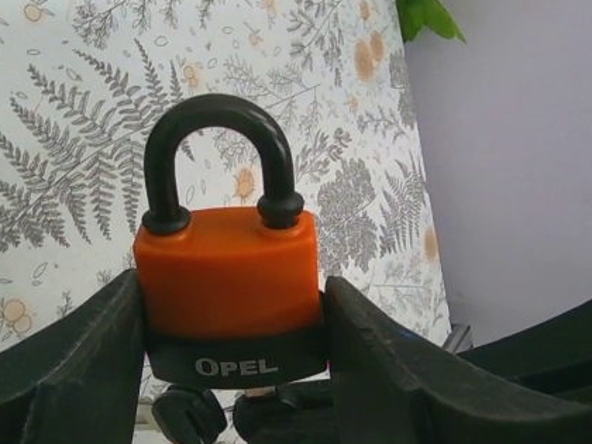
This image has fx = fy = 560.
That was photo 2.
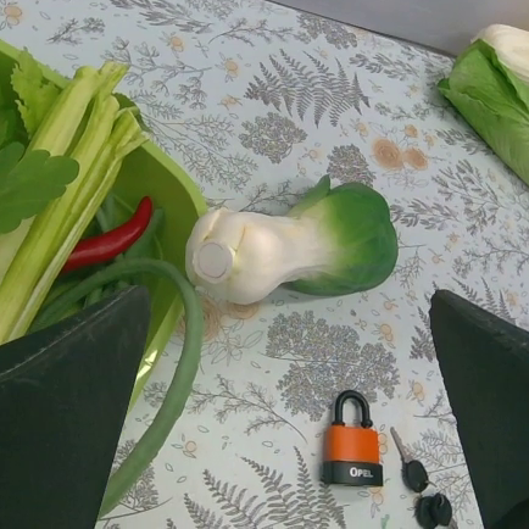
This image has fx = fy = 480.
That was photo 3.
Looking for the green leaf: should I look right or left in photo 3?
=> left
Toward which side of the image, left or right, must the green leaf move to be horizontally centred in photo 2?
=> left
